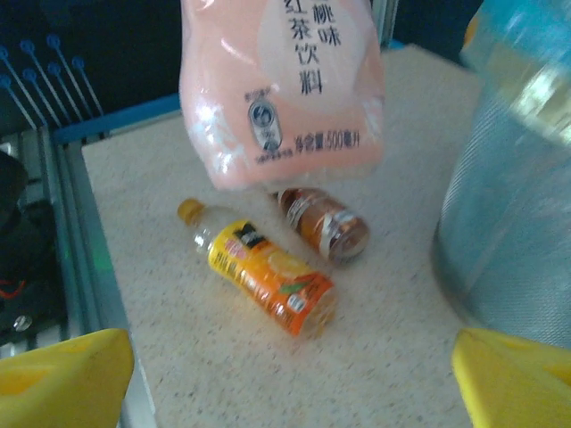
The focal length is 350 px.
camera depth of the point at (529,185)	20.7 cm
the translucent pale-blue bin near (508,231) z distance from camera	23.9 cm
the pink-labelled plastic bottle near (280,89) z distance from camera	8.9 cm
distant one of the point at (499,153), the point at (268,61)	The point at (499,153)
measured depth of the point at (266,267)	31.6 cm
straight-line distance the translucent pale-blue bin near (508,231) to the pink-labelled plastic bottle near (280,89)	22.0 cm
the point at (382,292) depth from viewpoint	35.9 cm
the point at (126,128) camera depth	62.2 cm
